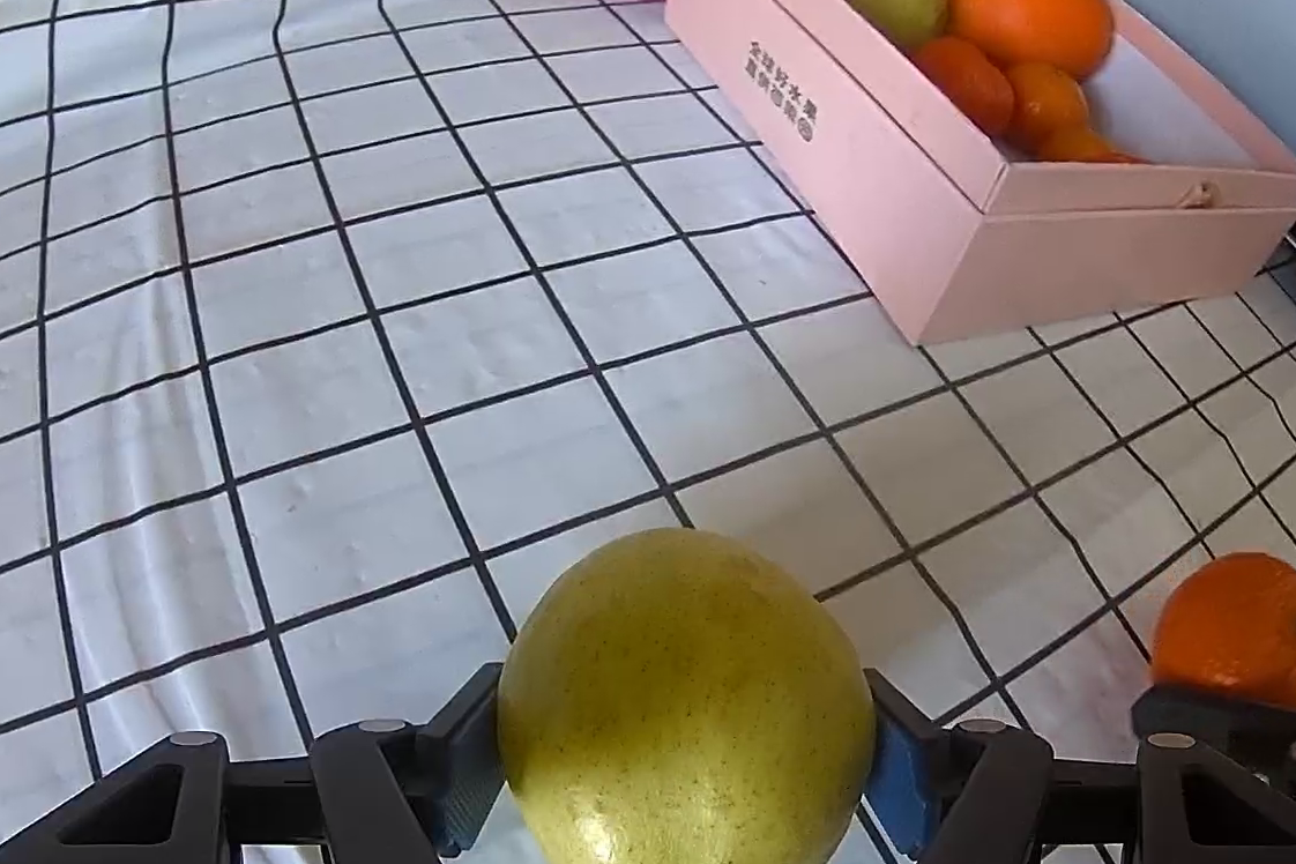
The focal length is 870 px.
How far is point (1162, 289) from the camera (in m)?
0.280
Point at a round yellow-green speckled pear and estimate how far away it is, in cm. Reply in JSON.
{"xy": [683, 704], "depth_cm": 11.0}
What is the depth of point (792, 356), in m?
0.235
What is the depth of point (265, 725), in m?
0.153
